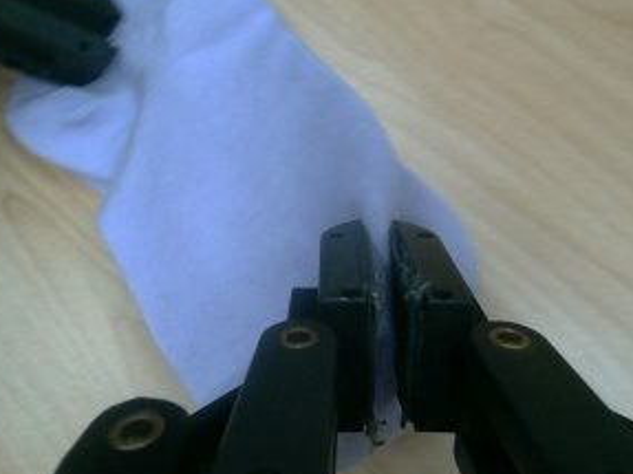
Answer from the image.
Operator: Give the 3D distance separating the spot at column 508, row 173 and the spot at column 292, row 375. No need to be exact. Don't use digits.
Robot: Five inches
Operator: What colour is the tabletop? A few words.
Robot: Light tan wood
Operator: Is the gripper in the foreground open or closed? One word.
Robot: Closed
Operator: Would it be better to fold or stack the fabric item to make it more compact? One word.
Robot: Fold
